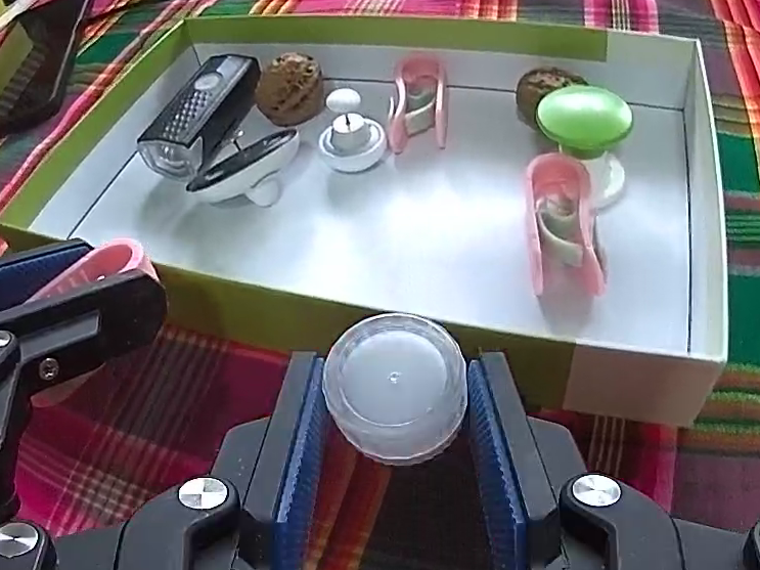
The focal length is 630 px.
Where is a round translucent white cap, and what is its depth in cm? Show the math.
Location: (392, 385)
Edge pixels: (395, 314), (395, 466)
Span in pixels = 466 − 314 = 152 px
Actual span ≈ 2.9 cm
Distance from the camera = focal length × actual span / span in pixels = 630 × 2.9 / 152 = 12.0 cm
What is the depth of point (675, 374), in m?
0.136
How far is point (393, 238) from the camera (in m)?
0.217
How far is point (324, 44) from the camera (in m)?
0.277
